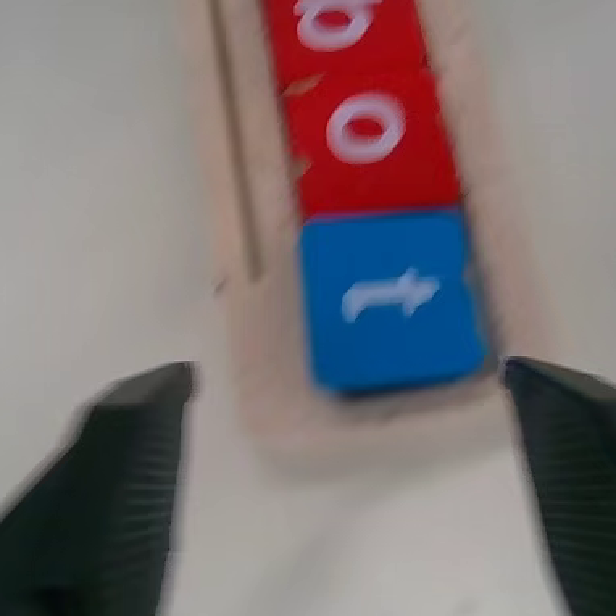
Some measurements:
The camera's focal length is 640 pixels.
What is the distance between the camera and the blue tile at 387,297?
Around 11.3 cm
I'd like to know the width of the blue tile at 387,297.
Around 2.9 cm
